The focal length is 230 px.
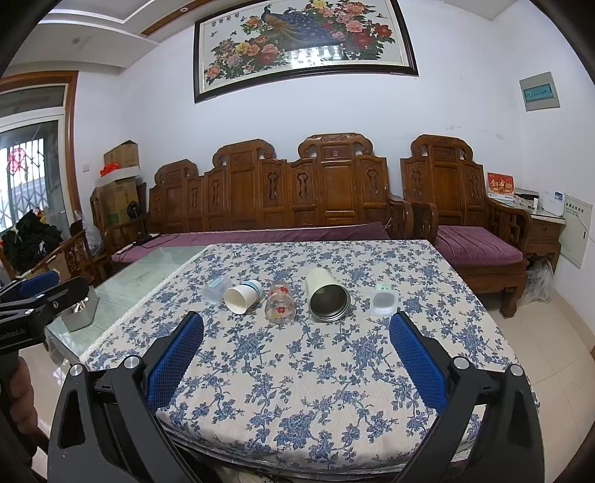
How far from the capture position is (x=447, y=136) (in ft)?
4.069

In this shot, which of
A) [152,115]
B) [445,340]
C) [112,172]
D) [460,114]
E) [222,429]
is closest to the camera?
[222,429]

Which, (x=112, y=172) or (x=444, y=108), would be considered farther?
(x=112, y=172)

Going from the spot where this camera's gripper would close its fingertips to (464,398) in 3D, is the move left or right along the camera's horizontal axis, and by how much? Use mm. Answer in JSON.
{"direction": "right", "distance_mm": 52}

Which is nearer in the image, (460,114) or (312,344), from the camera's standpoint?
(312,344)

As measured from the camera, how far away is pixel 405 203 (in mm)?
939

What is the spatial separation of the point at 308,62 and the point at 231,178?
1106 millimetres

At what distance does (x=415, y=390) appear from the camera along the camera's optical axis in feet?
0.916

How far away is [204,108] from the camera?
156.4 cm

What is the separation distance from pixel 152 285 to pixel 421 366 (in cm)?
85.8

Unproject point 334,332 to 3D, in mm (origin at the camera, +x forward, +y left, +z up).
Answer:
(447, -80, -168)

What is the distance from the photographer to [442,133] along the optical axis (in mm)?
1257

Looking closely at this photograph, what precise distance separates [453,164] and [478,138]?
0.373 m

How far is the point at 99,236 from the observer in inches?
57.83

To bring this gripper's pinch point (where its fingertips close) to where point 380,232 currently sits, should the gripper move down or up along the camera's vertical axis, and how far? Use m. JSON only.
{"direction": "up", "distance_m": 0.148}

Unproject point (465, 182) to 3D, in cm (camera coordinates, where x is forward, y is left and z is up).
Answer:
(127.1, -122.3, 49.0)

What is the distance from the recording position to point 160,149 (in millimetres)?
1775

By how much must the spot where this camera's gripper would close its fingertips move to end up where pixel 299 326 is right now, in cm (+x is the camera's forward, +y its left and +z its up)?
(34.8, -0.6, -12.7)

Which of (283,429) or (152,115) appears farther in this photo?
(152,115)

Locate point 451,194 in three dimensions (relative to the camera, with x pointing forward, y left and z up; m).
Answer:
(1.324, -1.104, 0.403)

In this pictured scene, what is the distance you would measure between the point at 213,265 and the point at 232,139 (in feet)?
4.084

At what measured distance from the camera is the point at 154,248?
58.86 inches

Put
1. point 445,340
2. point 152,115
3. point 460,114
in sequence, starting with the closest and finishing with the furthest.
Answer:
point 445,340 < point 460,114 < point 152,115

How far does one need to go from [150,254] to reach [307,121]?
1.349 metres

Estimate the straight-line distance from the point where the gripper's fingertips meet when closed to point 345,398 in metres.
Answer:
0.265

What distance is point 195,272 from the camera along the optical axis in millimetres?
781

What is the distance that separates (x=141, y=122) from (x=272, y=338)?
2.529 m
